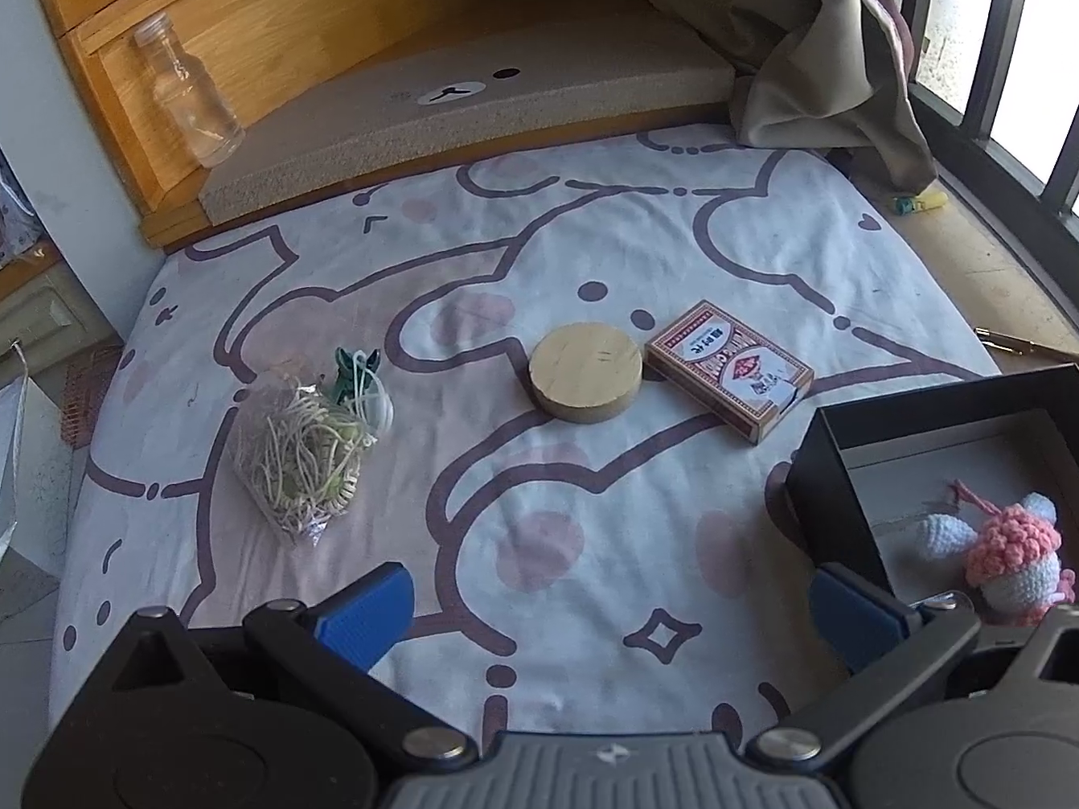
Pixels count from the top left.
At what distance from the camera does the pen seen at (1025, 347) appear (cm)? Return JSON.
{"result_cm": 43.6}
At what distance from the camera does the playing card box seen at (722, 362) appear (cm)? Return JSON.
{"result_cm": 34.6}
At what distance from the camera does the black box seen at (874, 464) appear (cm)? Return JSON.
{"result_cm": 31.7}
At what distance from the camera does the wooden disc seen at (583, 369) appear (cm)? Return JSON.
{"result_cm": 34.7}
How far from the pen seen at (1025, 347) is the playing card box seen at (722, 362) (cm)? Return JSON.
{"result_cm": 31.6}
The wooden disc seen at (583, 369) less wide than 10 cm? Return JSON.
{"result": true}
